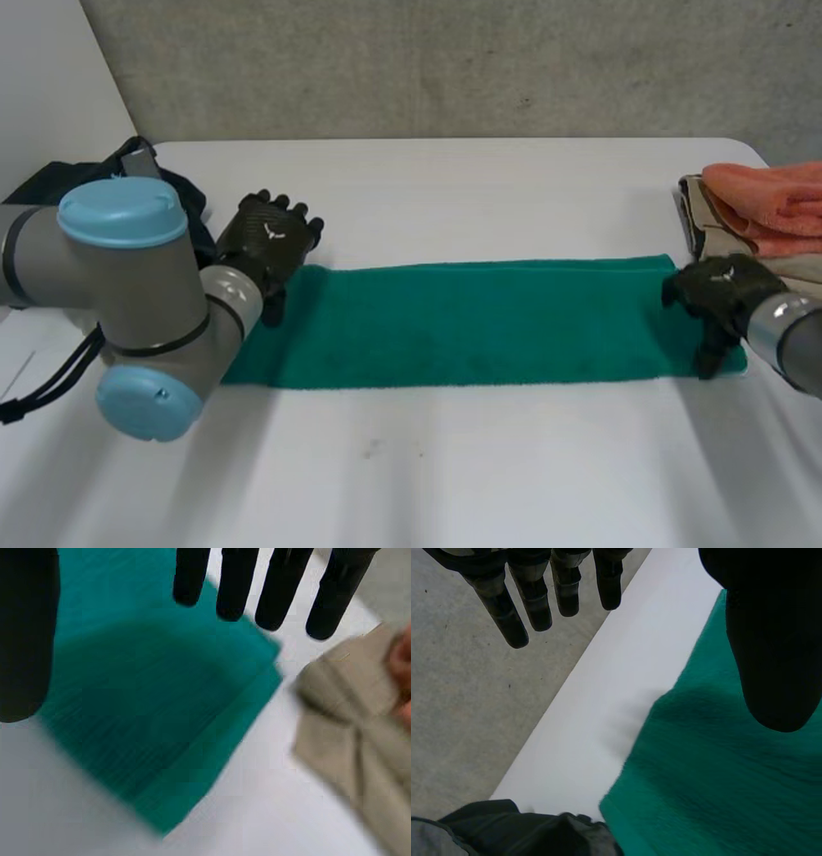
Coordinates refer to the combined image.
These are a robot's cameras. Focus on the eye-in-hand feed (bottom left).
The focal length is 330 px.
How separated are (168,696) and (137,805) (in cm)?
6.9

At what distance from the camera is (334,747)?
0.734 ft

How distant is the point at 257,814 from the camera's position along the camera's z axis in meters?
0.185

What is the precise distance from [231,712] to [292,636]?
0.506ft

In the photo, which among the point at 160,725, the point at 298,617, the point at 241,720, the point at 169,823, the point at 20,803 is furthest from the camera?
the point at 298,617

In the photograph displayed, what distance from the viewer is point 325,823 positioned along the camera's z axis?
213 millimetres

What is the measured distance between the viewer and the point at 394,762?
0.215 metres

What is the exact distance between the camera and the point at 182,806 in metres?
0.161

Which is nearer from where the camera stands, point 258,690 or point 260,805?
point 260,805

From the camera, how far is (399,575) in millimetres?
540

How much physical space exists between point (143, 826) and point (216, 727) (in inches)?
3.05

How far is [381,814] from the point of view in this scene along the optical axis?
21.9 centimetres

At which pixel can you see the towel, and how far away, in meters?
(165, 703), 0.192 meters

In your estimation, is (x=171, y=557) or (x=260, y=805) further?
(x=171, y=557)

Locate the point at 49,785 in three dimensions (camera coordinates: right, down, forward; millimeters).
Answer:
(-64, 34, 132)

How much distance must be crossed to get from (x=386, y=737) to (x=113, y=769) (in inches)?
6.74

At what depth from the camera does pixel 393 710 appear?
0.214 metres

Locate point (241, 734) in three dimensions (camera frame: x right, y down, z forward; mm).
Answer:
(23, 20, 211)
